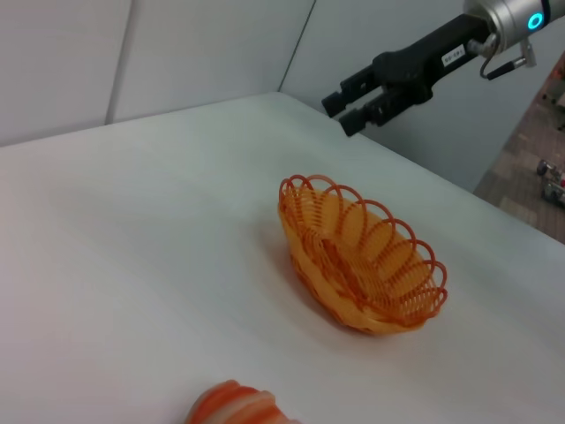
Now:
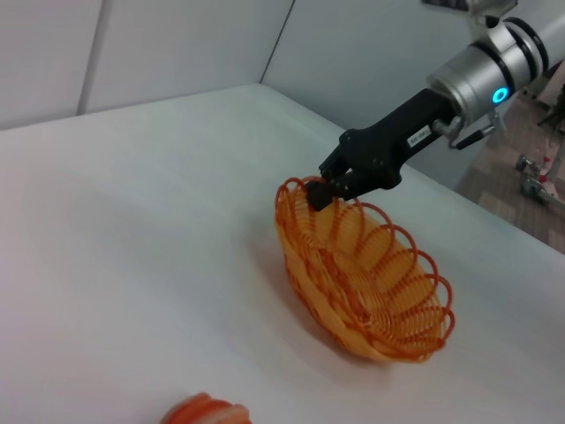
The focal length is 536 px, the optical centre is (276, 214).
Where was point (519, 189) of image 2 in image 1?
[540, 194]
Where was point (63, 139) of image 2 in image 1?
[92, 145]
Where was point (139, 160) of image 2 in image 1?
[164, 165]
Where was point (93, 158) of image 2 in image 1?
[120, 163]
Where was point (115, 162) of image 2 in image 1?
[141, 166]
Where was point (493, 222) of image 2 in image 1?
[509, 223]
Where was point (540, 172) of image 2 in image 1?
[561, 177]
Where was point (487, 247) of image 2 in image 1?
[503, 247]
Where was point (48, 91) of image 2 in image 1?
[78, 101]
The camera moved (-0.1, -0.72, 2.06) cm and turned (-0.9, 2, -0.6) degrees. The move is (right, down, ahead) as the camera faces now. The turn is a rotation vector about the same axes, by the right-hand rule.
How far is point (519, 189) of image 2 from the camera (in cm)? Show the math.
Match in image 1: (540, 194)
Lens distortion: small
With the camera's turn undone = (540, 194) rotated by (0.9, -2, 0.6) degrees = (518, 189)
Disparity in x = 518 - 519 = -1 px, too small to triangulate
Depth ~ 278.9 cm
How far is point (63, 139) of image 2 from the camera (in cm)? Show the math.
Match in image 1: (92, 145)
Lens distortion: small
With the camera's turn undone = (92, 145) rotated by (0.9, -2, 0.6) degrees = (71, 133)
Disparity in x = 71 - 63 = 8 px, too small to triangulate
Depth ~ 44.8 cm
